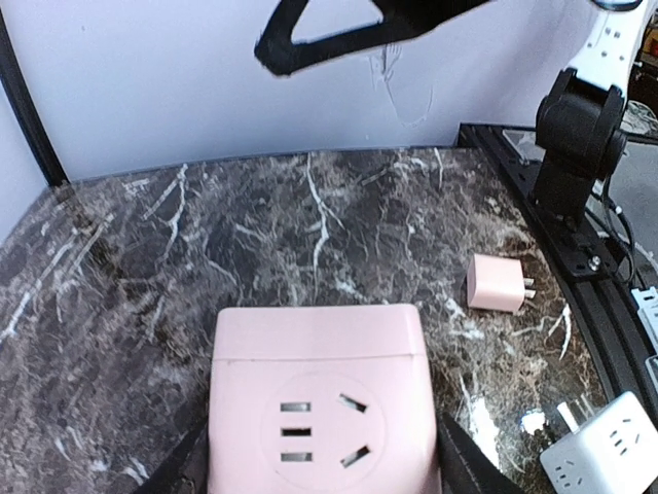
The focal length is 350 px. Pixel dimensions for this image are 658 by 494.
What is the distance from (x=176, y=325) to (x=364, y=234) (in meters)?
0.19

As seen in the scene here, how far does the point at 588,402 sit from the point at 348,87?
470mm

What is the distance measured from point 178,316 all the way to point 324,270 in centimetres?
13.3

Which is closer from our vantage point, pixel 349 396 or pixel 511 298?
pixel 349 396

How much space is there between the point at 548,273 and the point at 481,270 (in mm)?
89

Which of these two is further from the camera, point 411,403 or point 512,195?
point 512,195

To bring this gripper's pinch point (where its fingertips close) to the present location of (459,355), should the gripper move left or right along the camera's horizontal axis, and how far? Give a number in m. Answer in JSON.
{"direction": "right", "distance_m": 0.100}

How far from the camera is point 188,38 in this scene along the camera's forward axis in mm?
408

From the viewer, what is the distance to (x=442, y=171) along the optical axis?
406mm

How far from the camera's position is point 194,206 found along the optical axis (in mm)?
391

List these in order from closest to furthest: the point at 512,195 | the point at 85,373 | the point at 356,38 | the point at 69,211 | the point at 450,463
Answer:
the point at 450,463 < the point at 356,38 < the point at 85,373 < the point at 512,195 < the point at 69,211

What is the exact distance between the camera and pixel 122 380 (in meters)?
0.24

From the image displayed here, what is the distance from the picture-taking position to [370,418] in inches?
3.13

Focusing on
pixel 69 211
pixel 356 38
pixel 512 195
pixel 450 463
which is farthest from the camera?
pixel 69 211

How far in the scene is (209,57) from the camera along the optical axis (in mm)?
429

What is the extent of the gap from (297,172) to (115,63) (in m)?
0.34

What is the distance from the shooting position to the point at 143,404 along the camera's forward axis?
224 millimetres

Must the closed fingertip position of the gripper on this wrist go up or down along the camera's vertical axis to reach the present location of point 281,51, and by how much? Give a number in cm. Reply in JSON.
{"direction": "up", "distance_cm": 12.8}

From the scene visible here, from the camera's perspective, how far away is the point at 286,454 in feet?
0.24

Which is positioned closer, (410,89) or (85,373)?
(85,373)

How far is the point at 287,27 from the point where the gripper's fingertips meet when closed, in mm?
141

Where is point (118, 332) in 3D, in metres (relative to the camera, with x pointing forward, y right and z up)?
(0.271, -0.178, -0.074)

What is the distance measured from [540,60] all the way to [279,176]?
0.44 m

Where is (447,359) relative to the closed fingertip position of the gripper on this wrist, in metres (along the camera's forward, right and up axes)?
(0.145, 0.090, -0.027)

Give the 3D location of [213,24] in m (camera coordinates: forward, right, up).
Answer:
(0.396, -0.144, 0.302)

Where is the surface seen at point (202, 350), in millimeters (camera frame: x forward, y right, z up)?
(257, -92, -79)

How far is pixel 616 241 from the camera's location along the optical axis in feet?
0.95
